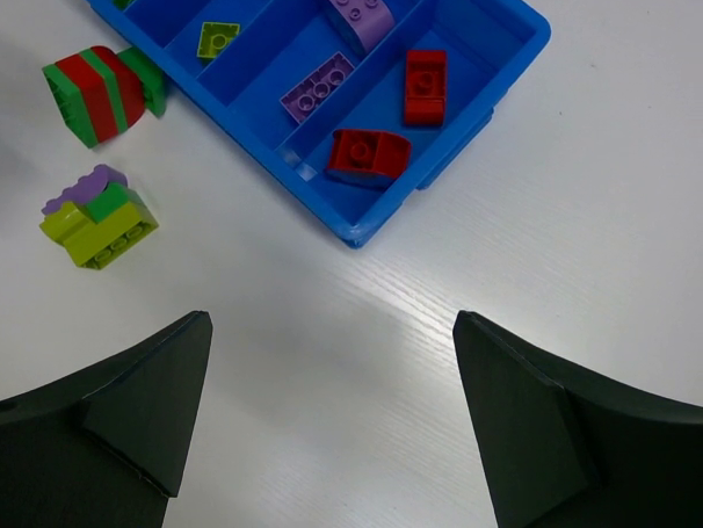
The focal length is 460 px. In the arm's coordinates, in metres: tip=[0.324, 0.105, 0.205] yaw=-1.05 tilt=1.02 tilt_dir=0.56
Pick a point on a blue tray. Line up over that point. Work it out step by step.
Blue tray: at (524, 29)
Going straight down, the gripper lands at: (354, 325)
Gap right in the picture: about 0.121 m
Gap up in the picture: about 0.195 m
Picture right, in the arm's axes = (cos(yaw), sin(yaw)) = (cos(-1.05), sin(-1.05)) = (0.498, -0.867)
Picture up, in the arm's axes = (-sin(yaw), cos(yaw)) = (0.867, 0.498)
Move = gap right * picture right + gap up * picture up = 0.121 * (0.498, -0.867) + 0.195 * (0.867, 0.498) = (0.229, -0.008) m
Goal = tip + move = (0.324, 0.105) + (0.229, -0.008) = (0.553, 0.097) m
Distance to move = sqrt(0.229^2 + (-0.008)^2) = 0.229 m
Lined up before moving (within 0.02 m)? 0.229 >= 0.02, so no
